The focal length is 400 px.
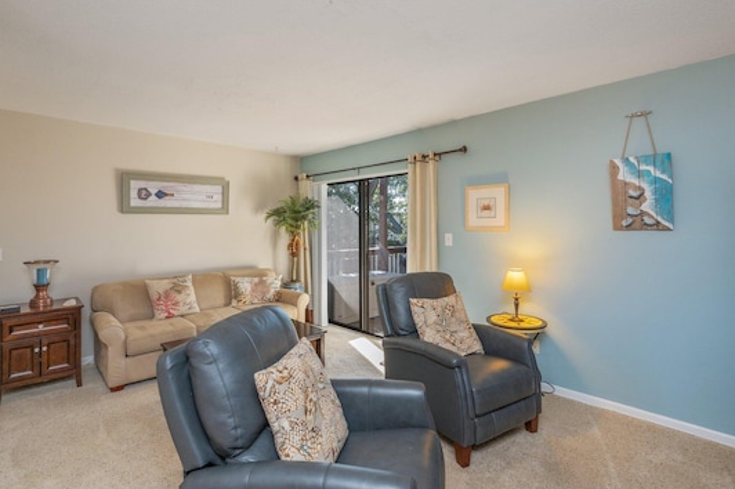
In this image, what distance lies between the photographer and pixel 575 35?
2266mm

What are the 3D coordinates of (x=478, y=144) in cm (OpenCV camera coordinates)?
(103, -93, 377)

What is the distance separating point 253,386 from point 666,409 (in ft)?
9.43

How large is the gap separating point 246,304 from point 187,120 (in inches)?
80.0

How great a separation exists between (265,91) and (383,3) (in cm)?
147

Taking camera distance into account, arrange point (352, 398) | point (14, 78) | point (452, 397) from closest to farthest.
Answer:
point (352, 398)
point (452, 397)
point (14, 78)

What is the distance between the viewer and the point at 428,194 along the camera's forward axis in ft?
13.4

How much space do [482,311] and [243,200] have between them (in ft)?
10.8

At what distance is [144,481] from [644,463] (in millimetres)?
2822

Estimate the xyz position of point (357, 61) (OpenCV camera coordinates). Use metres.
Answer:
(-0.07, -1.17, 2.59)

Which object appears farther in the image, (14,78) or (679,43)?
(14,78)

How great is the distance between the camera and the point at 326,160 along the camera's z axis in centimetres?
541

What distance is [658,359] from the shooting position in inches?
111

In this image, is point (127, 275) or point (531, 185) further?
point (127, 275)

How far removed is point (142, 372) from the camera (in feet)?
11.5

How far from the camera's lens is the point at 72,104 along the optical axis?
3.42 metres

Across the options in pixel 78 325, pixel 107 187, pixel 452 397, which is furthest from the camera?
pixel 107 187

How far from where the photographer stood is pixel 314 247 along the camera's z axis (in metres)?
5.66

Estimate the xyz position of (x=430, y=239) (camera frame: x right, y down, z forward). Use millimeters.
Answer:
(637, -48, 4103)

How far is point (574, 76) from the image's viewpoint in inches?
113

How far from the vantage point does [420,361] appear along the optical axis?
2583 millimetres

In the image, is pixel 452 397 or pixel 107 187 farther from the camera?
pixel 107 187

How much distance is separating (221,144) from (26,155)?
1910mm
